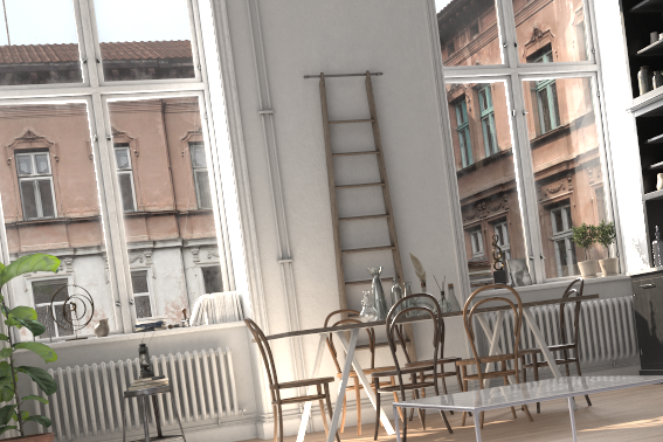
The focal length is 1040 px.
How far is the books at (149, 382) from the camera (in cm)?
756.5
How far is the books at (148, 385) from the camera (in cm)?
756.0
